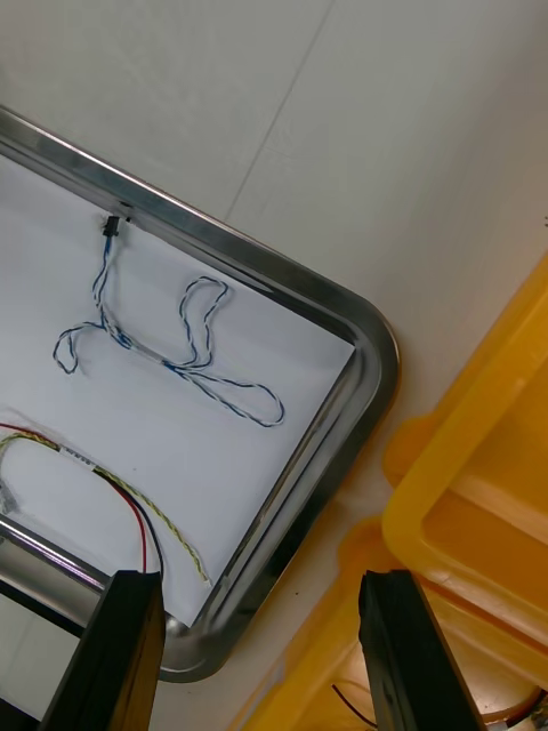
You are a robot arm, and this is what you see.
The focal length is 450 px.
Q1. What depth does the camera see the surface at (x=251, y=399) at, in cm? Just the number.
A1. 25.2

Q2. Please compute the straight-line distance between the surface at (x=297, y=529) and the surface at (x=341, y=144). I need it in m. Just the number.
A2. 0.195

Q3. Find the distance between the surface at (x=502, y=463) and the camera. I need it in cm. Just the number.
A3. 24.1

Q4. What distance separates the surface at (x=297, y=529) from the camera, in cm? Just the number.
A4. 23.2

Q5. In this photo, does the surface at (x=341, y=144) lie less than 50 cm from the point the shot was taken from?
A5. yes

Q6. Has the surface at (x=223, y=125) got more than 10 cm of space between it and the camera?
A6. yes

